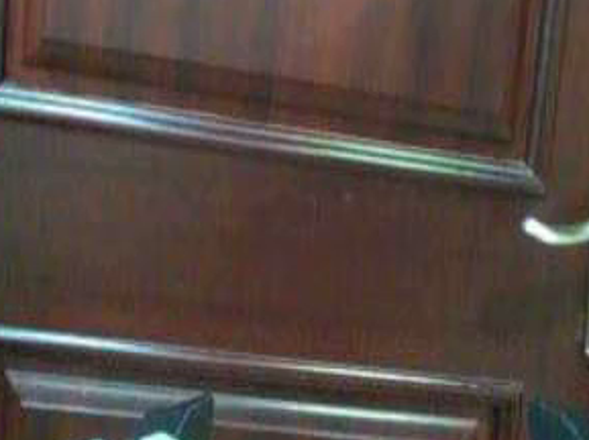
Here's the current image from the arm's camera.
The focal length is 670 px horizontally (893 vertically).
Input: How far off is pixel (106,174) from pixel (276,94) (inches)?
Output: 5.6 in
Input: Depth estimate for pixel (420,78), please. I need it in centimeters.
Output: 54.1 cm
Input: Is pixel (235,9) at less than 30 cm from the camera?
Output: nope
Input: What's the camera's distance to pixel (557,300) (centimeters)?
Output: 56.6 cm
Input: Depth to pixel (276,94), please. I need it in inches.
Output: 21.2 in
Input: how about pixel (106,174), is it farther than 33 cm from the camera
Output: yep
